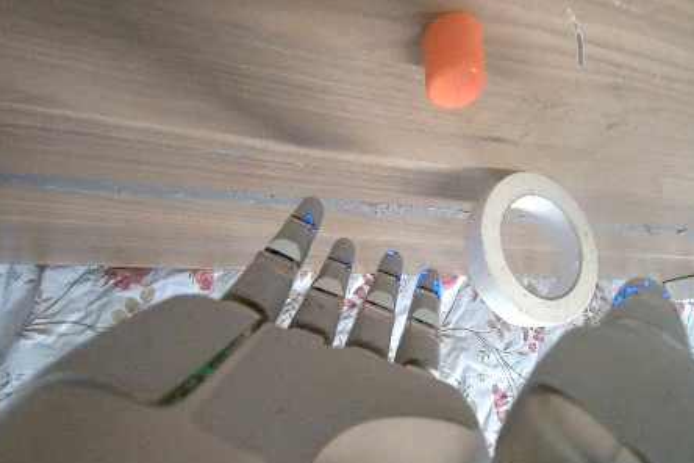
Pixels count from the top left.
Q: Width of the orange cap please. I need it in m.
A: 0.024 m.
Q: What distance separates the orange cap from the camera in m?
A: 0.142 m.
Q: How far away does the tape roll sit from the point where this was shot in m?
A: 0.271 m.
